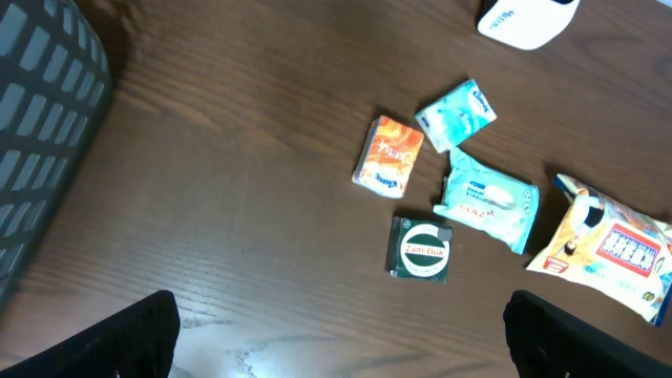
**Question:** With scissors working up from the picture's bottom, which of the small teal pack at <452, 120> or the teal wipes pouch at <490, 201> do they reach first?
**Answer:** The teal wipes pouch

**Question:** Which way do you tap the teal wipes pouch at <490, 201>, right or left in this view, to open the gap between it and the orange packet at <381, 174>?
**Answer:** Right

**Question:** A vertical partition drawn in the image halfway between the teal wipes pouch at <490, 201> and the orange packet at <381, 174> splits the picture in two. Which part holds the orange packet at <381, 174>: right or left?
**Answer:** Left

